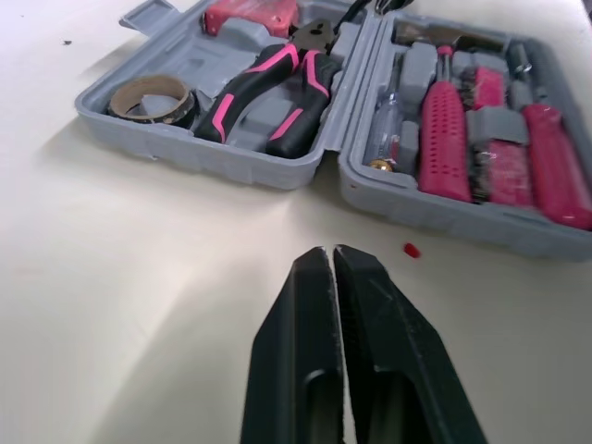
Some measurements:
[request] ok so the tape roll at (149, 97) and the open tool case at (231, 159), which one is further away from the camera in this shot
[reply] tape roll
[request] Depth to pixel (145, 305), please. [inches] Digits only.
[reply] 4.9
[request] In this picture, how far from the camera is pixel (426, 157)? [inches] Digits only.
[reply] 6.6
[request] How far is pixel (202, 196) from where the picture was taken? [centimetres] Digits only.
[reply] 15.7
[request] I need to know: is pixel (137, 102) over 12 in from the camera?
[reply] No
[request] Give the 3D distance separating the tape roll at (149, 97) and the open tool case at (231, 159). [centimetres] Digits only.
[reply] 6.4
